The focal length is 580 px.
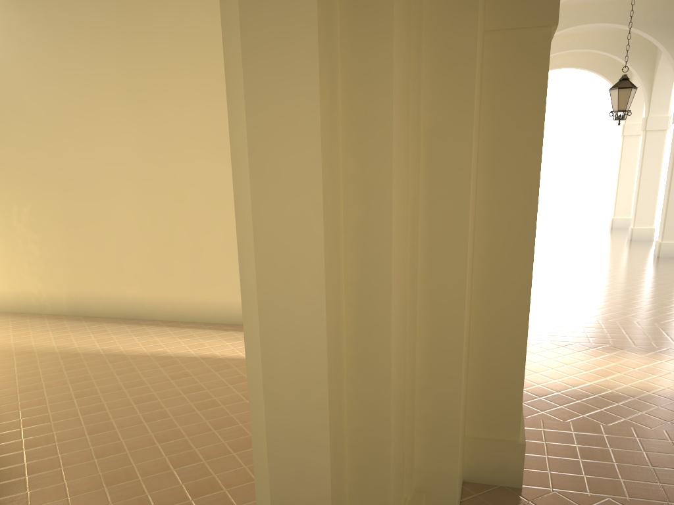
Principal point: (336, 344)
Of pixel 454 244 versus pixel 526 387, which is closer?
pixel 454 244

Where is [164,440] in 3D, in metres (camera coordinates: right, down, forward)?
(-1.80, 1.00, 5.99)

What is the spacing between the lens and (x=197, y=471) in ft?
17.6

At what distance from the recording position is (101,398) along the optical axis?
281 inches

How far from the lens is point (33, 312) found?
11.5 m

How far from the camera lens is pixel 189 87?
9348 millimetres

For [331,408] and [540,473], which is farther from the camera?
[540,473]

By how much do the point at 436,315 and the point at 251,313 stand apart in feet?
4.05

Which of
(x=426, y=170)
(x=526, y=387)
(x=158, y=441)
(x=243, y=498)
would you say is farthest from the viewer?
(x=526, y=387)

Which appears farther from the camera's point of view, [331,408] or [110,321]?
[110,321]

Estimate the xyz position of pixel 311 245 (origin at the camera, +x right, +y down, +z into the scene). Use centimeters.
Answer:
(-12, -46, 268)

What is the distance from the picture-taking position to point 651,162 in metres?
19.1

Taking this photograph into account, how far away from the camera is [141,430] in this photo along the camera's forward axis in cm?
623

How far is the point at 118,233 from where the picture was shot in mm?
10476

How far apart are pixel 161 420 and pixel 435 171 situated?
436 centimetres

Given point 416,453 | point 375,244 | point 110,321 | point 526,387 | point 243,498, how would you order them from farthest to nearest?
point 110,321, point 526,387, point 243,498, point 416,453, point 375,244

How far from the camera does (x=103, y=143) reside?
32.9 ft

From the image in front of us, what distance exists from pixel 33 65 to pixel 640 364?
429 inches

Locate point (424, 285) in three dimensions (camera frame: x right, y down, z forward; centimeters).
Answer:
(57, -38, 371)

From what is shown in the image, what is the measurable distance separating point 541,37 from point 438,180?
58.0 inches

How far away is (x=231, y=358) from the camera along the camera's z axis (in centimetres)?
851

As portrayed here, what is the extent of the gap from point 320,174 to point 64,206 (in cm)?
962

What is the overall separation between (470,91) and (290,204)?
1439mm
